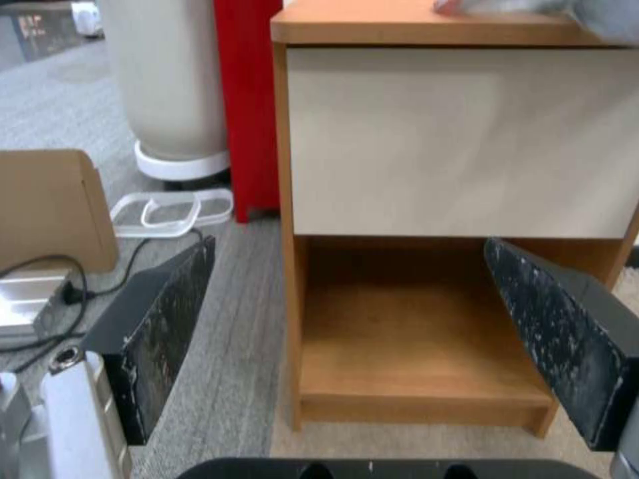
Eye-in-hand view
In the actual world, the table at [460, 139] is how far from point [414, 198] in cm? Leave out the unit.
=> 6.0
